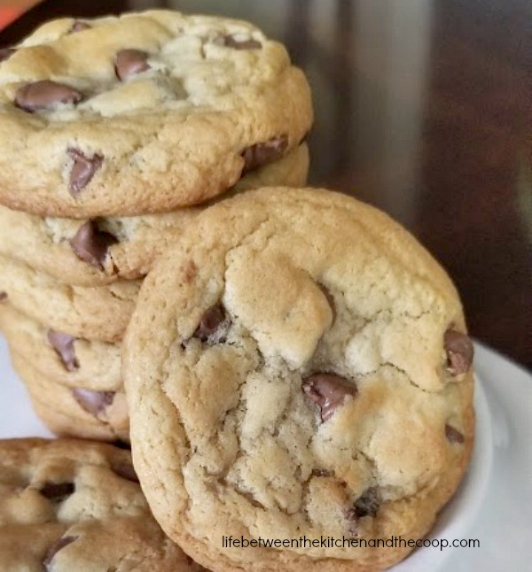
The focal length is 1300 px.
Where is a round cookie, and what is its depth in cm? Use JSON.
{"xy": [74, 405], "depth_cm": 32.0}
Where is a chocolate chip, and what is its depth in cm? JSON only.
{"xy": [45, 95], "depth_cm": 29.4}
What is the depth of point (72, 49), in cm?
31.3
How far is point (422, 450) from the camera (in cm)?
28.7
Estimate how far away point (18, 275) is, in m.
0.304
